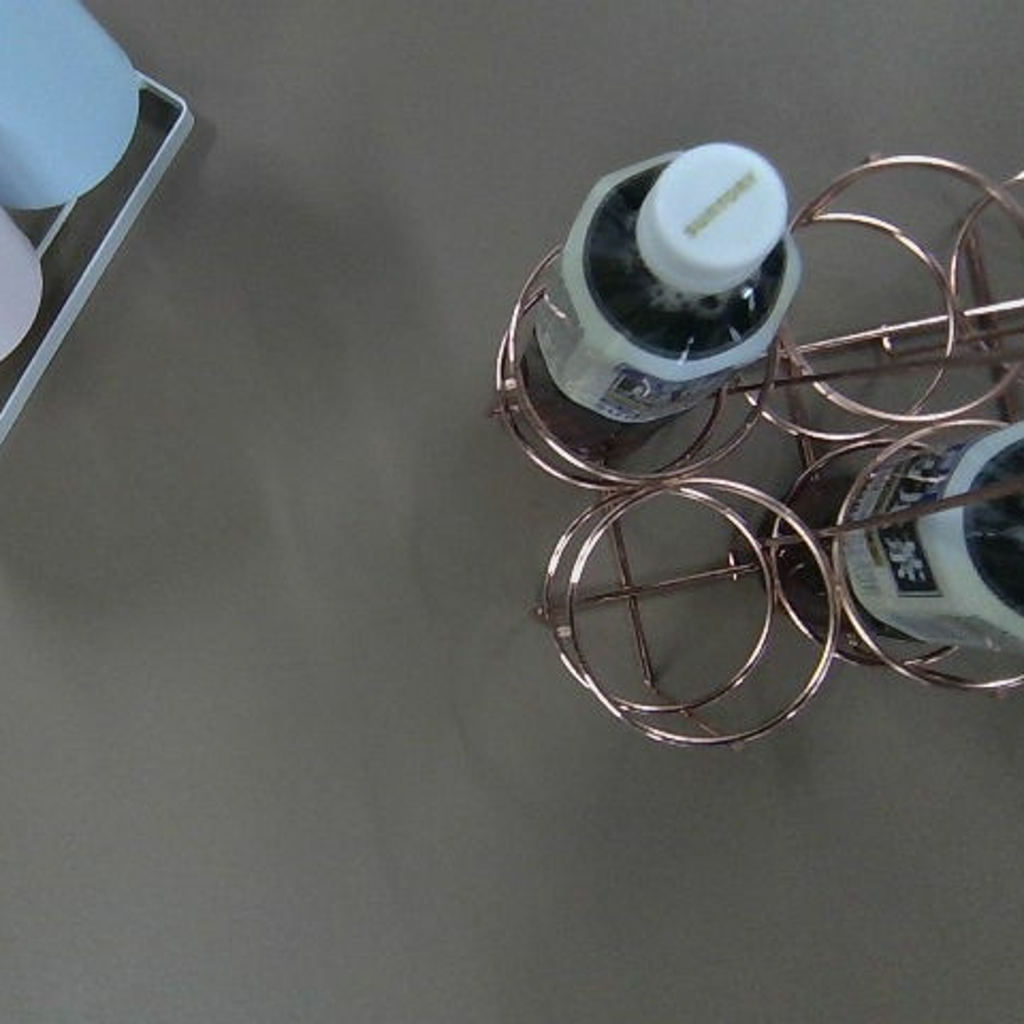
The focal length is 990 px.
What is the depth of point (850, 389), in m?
0.457
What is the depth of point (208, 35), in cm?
49.1
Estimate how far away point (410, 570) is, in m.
0.474
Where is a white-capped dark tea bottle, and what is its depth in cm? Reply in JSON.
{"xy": [677, 267], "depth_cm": 27.3}
